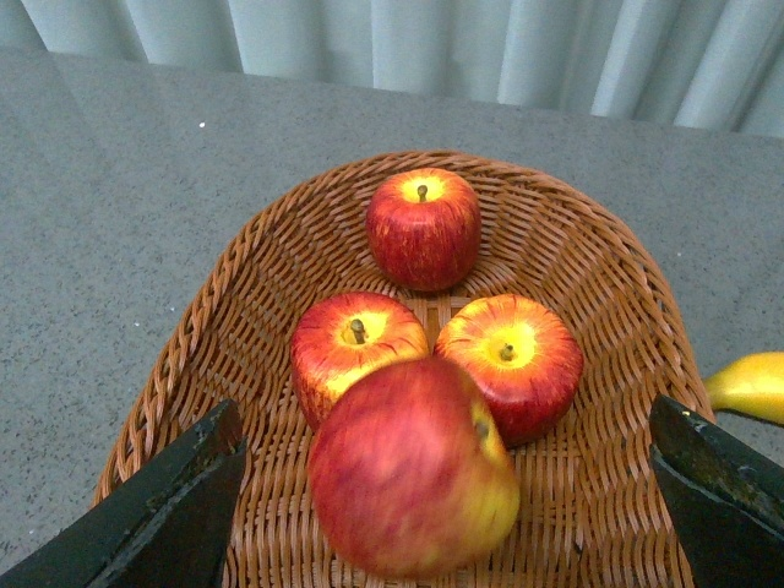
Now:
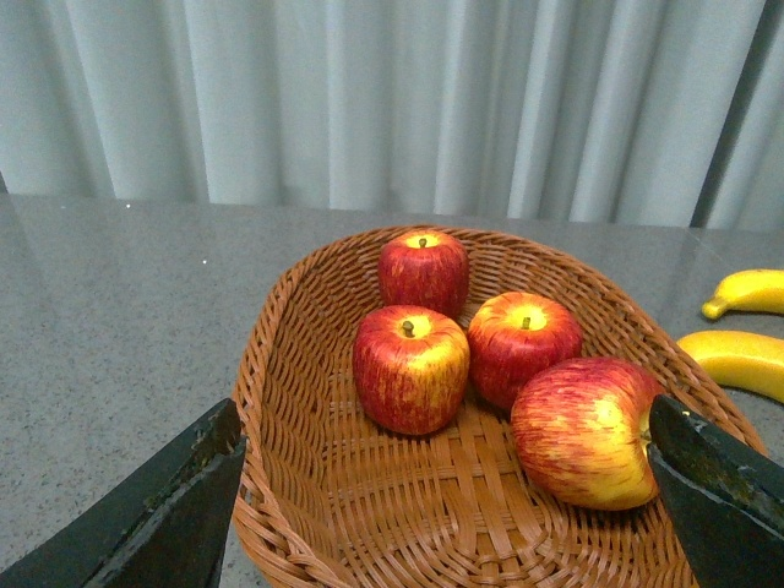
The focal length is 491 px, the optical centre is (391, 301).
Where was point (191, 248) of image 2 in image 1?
[206, 139]
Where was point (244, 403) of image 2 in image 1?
[144, 420]
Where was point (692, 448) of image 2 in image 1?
on the gripper
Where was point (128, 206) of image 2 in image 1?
[157, 73]
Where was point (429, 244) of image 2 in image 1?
[429, 195]
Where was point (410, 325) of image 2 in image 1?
[360, 325]
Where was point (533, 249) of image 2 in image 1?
[574, 205]
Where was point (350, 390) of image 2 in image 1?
hidden
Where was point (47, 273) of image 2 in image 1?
[59, 164]
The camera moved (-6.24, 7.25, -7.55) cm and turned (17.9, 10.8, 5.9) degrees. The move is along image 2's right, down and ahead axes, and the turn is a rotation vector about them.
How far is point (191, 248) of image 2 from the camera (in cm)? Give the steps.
Same point in image 1: (206, 139)
Lens distortion: small
Without the rotation = (206, 139) rotated by (-17.9, -10.8, -5.9) degrees = (94, 316)
Parallax in x = 94 - 191 = -97 px
Pixels from centre = 94 - 391 = -297 px
Depth = (focal length × move right - pixels from centre × move ahead) / parallax = (491 × (-6.24) - (-297) × (-7.55)) / (-97) = (-3063.84 - 2242.35) / (-97) = -5306.19 / (-97) = 54.7 cm
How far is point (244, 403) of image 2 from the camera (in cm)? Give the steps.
Same point in image 1: (144, 420)
Lens distortion: small
Without the rotation = (144, 420) rotated by (-17.9, -10.8, -5.9) degrees = (-14, 675)
Parallax in y = 675 - 403 = 272 px
Pixels from centre = 675 - 301 = 374 px
Depth = (focal length × move down - pixels from centre × move ahead) / parallax = (491 × 7.25 - 374 × (-7.55)) / 272 = (3559.75 - (-2823.7)) / 272 = 6383.45 / 272 = 23.5 cm
